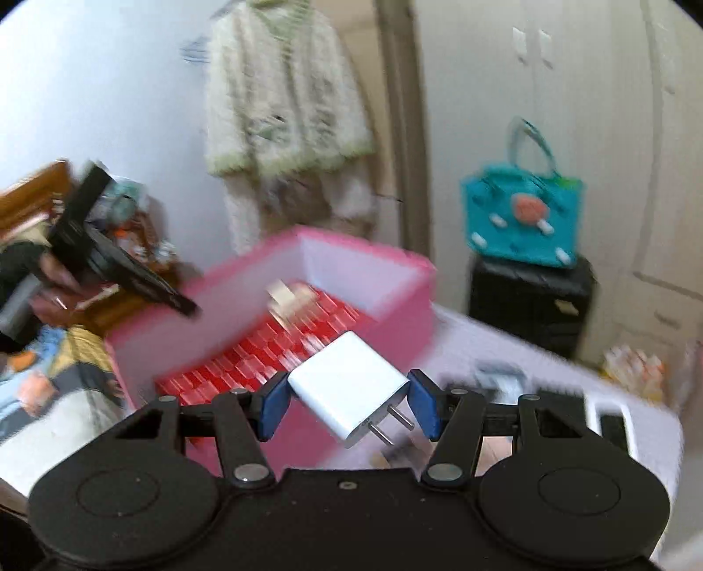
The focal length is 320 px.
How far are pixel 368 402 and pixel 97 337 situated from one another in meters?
1.241

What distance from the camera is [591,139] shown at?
57.9 cm

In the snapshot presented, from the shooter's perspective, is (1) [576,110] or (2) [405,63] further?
(2) [405,63]

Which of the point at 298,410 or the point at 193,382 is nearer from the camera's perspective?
the point at 298,410

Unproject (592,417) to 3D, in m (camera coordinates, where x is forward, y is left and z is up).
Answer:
(0.233, -0.234, -0.107)

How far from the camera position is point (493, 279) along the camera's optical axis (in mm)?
757

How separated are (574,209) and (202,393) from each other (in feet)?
2.592

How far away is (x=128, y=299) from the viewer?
39.07 inches

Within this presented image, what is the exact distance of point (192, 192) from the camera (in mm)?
1324

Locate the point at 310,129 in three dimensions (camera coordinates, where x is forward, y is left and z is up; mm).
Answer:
(942, 118, 566)

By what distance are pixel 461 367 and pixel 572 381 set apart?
0.437 ft

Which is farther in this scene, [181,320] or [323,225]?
[323,225]

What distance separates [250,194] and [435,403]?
101.9 cm

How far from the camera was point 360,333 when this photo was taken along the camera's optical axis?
245mm

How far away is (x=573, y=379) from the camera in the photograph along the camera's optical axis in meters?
0.292

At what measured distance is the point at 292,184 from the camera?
1323 mm

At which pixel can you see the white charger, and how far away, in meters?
(347, 387), 0.121 meters

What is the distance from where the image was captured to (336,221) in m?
1.246
